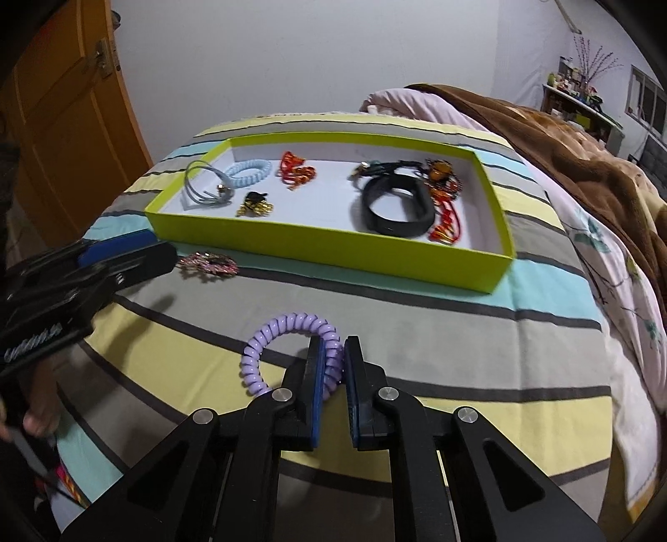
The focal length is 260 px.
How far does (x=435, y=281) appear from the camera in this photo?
0.480 ft

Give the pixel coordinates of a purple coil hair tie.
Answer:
(267,333)

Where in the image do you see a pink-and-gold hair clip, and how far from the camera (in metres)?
(208, 264), 0.166 metres

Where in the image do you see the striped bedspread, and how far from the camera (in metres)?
(458,367), 0.117 metres

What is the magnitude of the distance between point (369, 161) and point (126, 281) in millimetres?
238

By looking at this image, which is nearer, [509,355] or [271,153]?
[509,355]

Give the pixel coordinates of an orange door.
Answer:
(62, 124)

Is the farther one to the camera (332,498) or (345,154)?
(345,154)

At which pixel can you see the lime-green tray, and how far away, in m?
(333, 249), 0.149 m

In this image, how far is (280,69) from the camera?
0.897m

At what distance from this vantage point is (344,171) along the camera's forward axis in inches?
9.31

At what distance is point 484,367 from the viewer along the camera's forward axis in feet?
0.375

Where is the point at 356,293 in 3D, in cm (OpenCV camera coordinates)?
(1.4, 0.8, 15.0)

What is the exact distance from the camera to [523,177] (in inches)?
9.15

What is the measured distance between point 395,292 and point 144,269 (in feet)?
0.468

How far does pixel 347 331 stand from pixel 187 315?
10.3cm

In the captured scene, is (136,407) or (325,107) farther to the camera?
(325,107)

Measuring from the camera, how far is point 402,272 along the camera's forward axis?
0.149 meters

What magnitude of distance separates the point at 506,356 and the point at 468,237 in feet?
0.309

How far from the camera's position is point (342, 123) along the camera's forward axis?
344 mm

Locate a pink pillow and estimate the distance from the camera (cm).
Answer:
(409, 104), 50.1 cm

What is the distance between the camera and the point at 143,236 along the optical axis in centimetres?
13.9

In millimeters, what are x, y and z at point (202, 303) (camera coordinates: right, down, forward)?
(-85, 16, 153)
